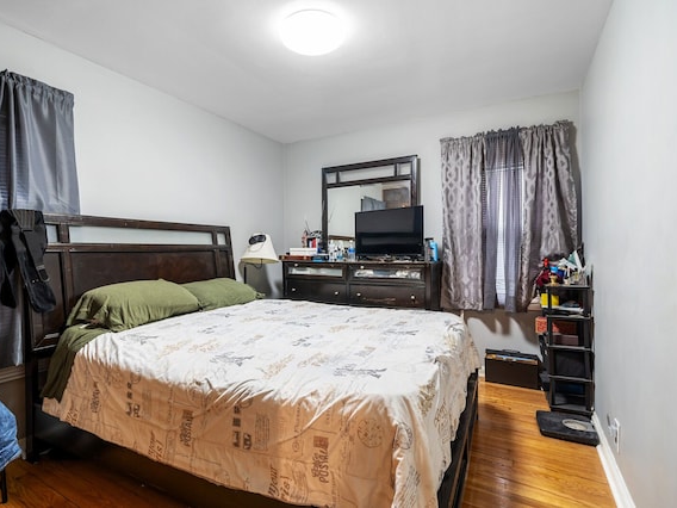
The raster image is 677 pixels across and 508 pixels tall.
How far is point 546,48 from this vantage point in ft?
8.31

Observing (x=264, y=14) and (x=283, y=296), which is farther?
(x=283, y=296)

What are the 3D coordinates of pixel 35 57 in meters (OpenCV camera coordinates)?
(-2.03, -1.31, 2.29)

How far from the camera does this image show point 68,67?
246 cm

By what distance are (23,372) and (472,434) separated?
9.74 ft

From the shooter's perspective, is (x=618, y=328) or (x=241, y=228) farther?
(x=241, y=228)

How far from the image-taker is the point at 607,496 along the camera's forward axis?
1.80m

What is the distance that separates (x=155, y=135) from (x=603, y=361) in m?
3.84

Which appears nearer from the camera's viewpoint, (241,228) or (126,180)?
(126,180)

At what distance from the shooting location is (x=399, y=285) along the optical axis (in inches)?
139

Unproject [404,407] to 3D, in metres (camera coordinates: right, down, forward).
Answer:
(0.21, 0.49, 1.13)

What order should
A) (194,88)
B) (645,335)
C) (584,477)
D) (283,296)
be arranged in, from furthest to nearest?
(283,296), (194,88), (584,477), (645,335)

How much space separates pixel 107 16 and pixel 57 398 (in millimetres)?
2259

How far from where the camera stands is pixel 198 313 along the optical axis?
8.83 ft

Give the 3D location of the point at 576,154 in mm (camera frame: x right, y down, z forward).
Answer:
(2164, -908, 3241)

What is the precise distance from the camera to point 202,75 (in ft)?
9.31

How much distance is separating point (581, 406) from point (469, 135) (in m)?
2.61

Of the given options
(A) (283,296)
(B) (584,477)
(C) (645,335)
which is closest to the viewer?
(C) (645,335)

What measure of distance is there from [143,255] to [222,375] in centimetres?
184

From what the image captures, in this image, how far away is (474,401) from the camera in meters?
2.43

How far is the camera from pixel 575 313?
107 inches

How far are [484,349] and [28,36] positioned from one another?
14.8ft

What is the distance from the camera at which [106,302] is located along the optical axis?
2.16m
